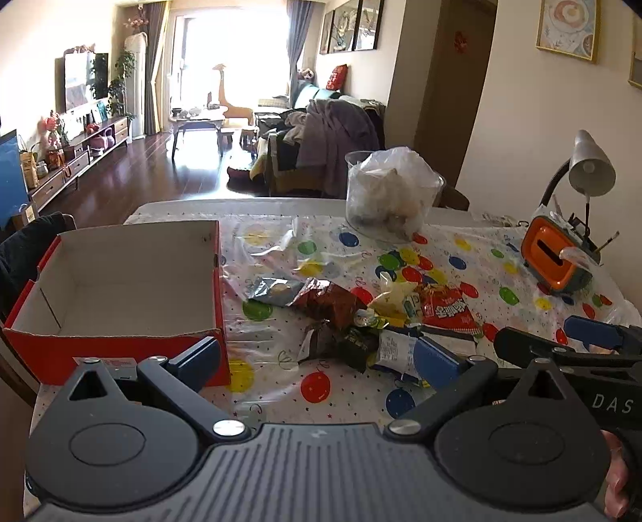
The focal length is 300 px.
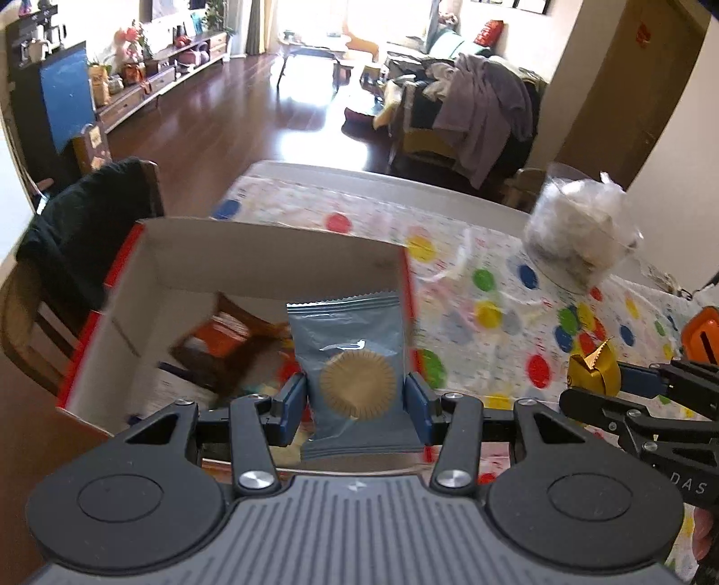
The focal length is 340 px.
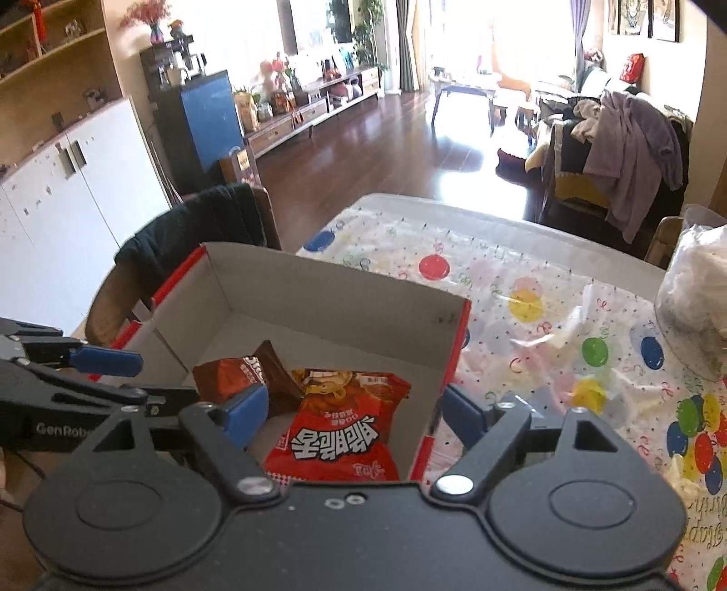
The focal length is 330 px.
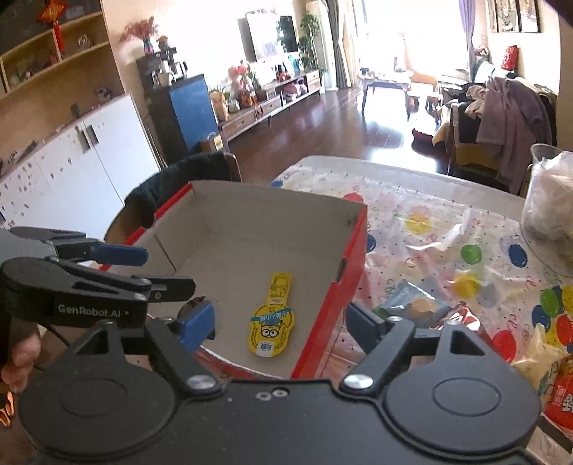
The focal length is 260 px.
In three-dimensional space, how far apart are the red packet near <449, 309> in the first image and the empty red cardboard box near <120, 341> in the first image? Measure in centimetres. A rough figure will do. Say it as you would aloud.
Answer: forty-five centimetres
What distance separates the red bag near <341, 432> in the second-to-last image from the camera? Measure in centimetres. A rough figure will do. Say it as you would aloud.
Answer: twenty-three centimetres
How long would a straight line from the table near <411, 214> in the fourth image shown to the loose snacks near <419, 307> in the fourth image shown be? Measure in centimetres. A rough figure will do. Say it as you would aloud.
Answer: twenty centimetres
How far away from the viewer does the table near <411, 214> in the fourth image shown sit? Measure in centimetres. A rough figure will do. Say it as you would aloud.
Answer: forty-two centimetres
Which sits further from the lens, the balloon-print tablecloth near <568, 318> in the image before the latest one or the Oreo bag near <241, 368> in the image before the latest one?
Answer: the balloon-print tablecloth
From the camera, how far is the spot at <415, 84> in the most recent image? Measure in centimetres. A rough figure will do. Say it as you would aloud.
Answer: three hundred twenty-five centimetres
